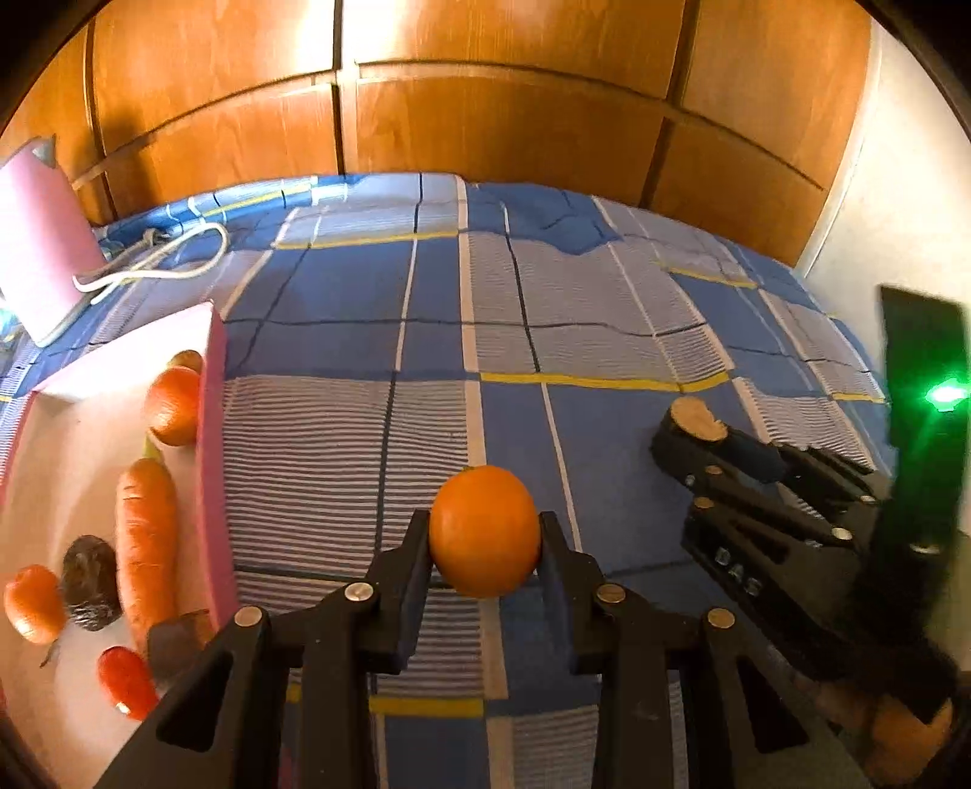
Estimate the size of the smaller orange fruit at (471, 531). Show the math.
Real span ≈ 3.2 cm
Edge pixels: (429, 535), (539, 527)
Span in the image = √((539 - 429)² + (535 - 527)²) = 110 px
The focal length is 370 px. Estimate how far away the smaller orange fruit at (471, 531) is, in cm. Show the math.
Depth = focal length · real span / span in the image = 370 · 3.2 / 110 = 10.8 cm
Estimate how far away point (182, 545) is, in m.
0.115
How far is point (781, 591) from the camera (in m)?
0.070
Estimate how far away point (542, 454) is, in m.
0.171
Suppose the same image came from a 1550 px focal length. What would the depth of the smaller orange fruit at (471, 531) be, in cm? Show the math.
Depth = focal length · real span / span in the image = 1550 · 3.2 / 110 = 45.1 cm
